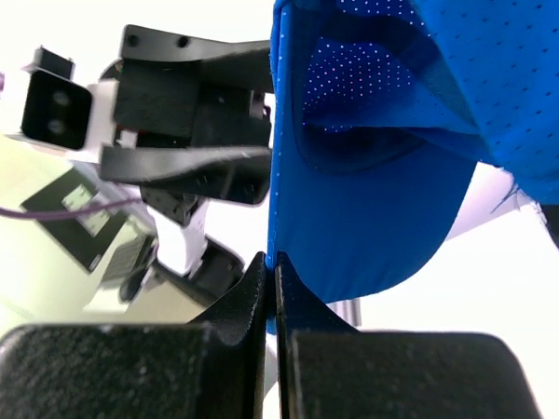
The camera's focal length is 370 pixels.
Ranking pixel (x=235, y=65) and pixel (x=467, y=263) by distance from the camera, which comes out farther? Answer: pixel (x=467, y=263)
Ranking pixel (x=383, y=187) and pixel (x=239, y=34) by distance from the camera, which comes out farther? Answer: pixel (x=239, y=34)
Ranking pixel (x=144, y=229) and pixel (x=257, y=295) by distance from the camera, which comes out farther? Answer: pixel (x=144, y=229)
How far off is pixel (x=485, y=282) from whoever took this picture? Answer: 0.698 m
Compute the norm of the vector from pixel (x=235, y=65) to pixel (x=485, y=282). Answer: 0.684 m
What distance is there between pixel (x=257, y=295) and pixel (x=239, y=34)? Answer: 0.695 m
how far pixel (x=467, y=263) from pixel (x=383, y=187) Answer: 0.649 m
